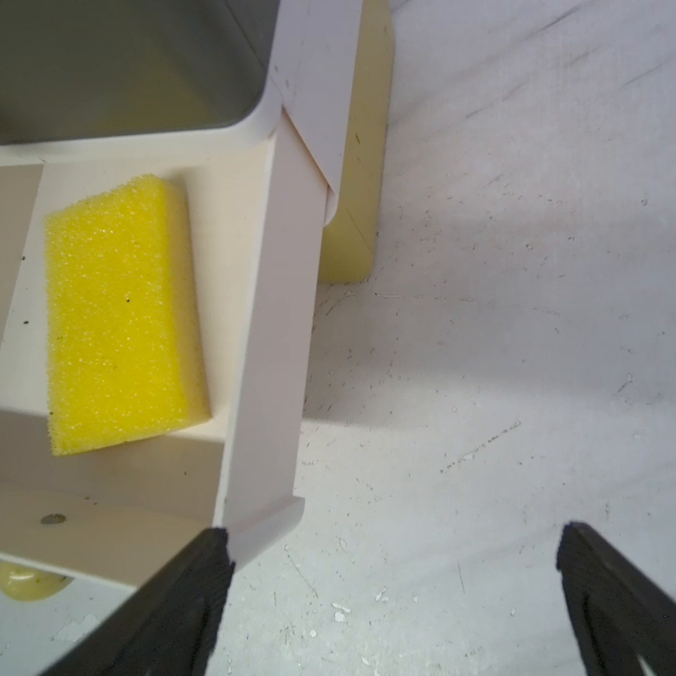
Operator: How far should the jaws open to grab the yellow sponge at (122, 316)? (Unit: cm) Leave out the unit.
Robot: 7.4
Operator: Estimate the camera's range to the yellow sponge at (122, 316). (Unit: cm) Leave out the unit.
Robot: 17.7
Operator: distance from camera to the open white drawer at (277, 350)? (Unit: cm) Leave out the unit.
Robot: 14.6
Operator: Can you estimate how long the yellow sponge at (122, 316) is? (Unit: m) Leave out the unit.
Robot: 0.116
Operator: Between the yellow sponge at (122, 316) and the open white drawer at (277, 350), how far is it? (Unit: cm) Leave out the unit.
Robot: 8.8
